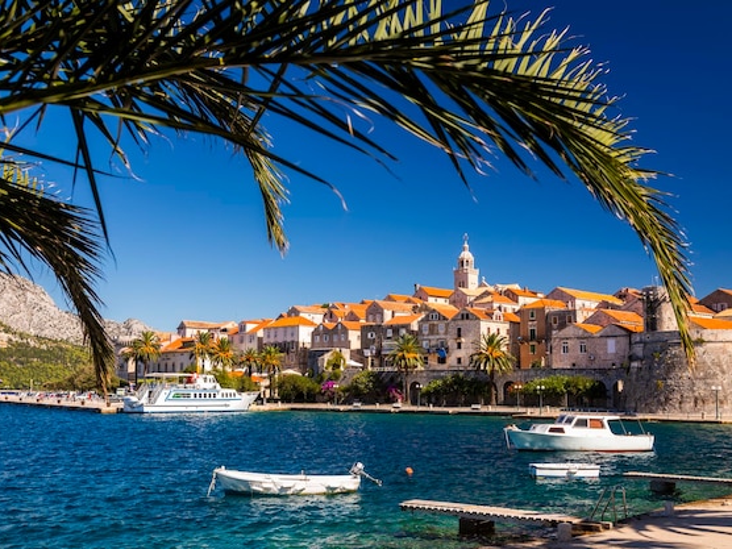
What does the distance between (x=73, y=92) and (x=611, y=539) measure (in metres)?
10.9

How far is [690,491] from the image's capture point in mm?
24962

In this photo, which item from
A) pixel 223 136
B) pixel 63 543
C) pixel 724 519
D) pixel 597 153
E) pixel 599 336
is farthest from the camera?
pixel 599 336

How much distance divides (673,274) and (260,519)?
19.7m

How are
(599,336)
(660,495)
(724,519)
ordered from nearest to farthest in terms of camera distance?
(724,519)
(660,495)
(599,336)

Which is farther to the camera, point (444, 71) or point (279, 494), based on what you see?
point (279, 494)

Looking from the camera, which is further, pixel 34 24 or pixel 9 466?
pixel 9 466

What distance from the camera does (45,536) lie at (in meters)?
20.1

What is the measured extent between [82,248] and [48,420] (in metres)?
73.4

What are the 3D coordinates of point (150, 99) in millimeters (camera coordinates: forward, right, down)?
(2629, -703, -572)

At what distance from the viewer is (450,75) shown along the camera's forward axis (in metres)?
2.57

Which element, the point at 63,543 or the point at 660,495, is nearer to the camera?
the point at 63,543

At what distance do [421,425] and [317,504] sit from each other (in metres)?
36.1

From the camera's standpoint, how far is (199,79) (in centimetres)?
263

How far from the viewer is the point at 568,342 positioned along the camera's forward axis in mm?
73822

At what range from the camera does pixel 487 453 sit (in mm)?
39362

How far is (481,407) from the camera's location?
247ft

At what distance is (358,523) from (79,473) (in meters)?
17.3

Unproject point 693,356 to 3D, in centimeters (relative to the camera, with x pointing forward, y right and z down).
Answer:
(479, 197, 49)

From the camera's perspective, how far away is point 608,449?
4000 centimetres

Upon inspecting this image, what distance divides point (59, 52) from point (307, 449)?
138 feet

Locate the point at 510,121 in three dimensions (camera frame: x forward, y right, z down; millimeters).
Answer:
(2672, 482, -510)

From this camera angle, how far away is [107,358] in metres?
5.56
